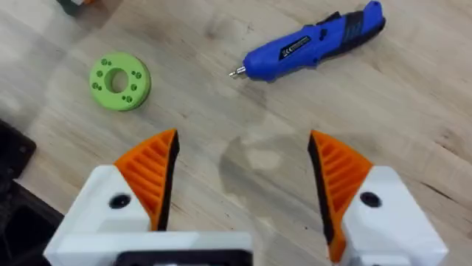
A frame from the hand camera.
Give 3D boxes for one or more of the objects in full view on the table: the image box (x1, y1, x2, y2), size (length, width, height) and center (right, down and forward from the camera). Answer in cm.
black plastic part: [322, 18, 386, 59]; [9.6, 2.5, 3.5]; [16.4, -13.1, 38.4] cm
green plastic ring: [89, 52, 151, 111]; [9.3, 8.6, 2.0]; [-17.6, -7.8, 42.1] cm

